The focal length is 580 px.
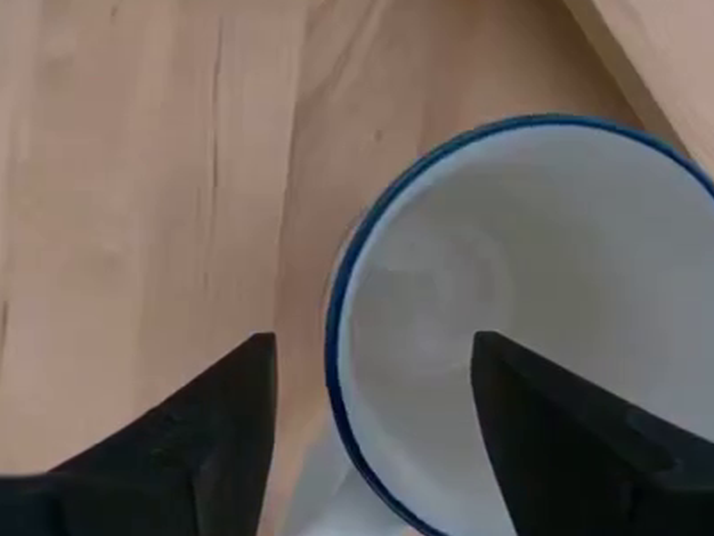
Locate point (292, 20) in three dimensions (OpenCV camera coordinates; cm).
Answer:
(-2.3, -8.8, 20.2)

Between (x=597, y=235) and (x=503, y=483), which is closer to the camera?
(x=503, y=483)

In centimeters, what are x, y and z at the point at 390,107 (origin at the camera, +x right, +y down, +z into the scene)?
(1.2, -5.8, 20.8)

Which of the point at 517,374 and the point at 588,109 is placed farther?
the point at 588,109

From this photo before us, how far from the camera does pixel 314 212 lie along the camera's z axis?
206 millimetres

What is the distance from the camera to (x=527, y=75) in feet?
0.702

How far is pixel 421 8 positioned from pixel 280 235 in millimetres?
97

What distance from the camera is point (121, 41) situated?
0.195 metres

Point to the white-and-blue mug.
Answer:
(543, 341)

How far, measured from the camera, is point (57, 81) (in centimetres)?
19.3

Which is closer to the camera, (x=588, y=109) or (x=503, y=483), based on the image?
(x=503, y=483)

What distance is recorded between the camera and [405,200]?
0.351 feet

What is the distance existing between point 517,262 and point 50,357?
0.523 ft

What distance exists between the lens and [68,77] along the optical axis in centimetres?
19.3

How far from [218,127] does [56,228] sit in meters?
0.067

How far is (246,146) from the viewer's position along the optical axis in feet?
0.663

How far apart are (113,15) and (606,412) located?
7.79 inches

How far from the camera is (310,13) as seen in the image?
0.665 feet
